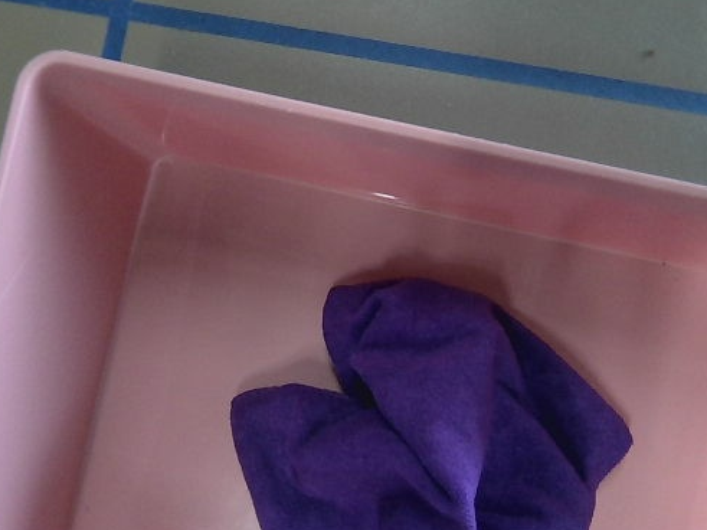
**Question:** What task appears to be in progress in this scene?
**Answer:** The task appears to involve placing fabric into a container or removing it from one.

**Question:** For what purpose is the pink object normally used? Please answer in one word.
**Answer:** Storage

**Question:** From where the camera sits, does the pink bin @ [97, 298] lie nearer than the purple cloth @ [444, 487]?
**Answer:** No.

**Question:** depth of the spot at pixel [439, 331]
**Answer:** 0.282 meters.

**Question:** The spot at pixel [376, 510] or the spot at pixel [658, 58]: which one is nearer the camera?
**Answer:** The spot at pixel [376, 510].

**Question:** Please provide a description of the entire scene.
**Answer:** A crumpled purple cloth lies inside a pink plastic bin with raised sides. The bin rests on a grey surface marked with strips of blue tape.

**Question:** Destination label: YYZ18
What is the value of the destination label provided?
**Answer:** The destination label is YYZ18.

